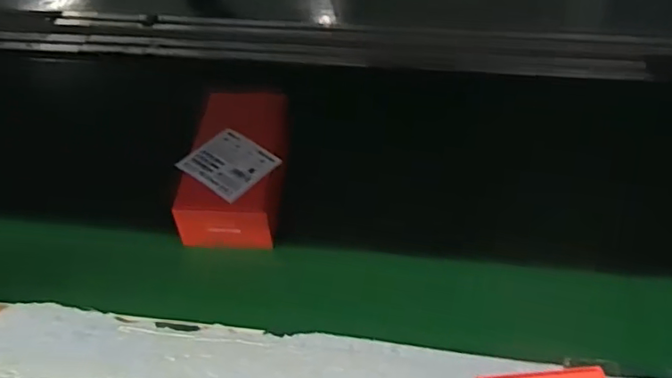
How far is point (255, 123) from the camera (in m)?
0.57
